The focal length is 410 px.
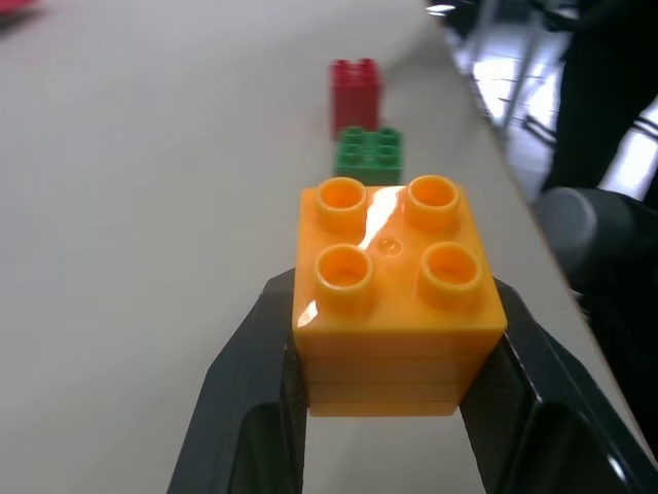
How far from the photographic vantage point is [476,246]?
0.074 m

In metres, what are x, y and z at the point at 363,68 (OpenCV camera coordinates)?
(0.021, -0.113, 0.252)

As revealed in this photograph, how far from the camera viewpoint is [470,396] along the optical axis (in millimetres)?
77

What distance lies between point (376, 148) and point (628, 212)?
26.2 centimetres

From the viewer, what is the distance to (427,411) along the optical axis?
0.084 metres

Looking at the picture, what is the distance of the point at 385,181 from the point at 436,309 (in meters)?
0.144

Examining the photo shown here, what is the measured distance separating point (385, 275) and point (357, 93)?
0.202 m

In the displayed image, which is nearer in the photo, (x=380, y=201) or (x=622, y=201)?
(x=380, y=201)

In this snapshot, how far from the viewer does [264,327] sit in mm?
69

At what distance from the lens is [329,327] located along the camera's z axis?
2.51 inches

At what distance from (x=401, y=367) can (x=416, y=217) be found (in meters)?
0.027

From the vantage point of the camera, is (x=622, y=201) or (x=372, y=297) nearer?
(x=372, y=297)

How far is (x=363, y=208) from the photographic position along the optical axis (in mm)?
74

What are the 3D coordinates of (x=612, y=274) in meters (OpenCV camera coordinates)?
(0.239, 0.021, 0.338)

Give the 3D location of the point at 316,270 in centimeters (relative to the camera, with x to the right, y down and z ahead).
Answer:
(-0.2, 0.3, 6.4)

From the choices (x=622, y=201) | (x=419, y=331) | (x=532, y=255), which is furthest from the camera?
(x=622, y=201)

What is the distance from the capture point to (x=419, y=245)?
74 millimetres

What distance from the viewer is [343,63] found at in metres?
0.258

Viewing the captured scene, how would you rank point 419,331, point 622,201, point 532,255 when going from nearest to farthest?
1. point 419,331
2. point 532,255
3. point 622,201

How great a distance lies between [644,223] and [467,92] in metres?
0.183

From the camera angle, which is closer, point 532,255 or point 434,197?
point 434,197

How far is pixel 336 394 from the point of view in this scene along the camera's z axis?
0.257 feet
